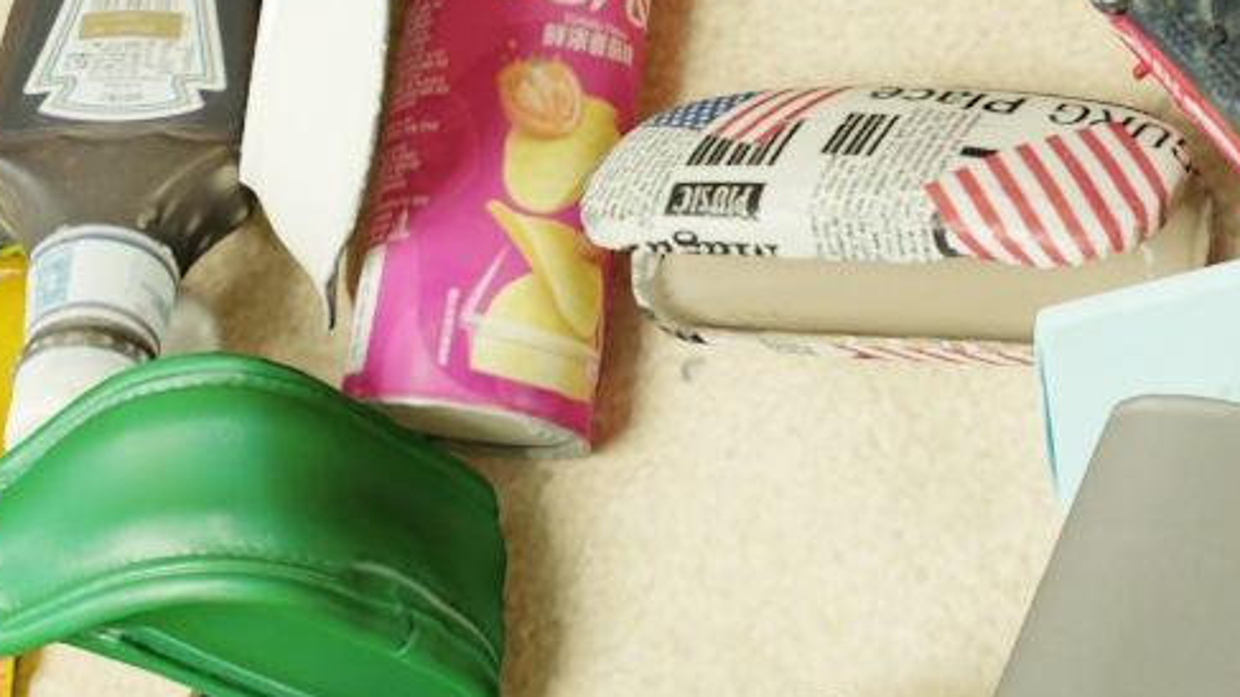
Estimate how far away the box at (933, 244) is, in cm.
58.7
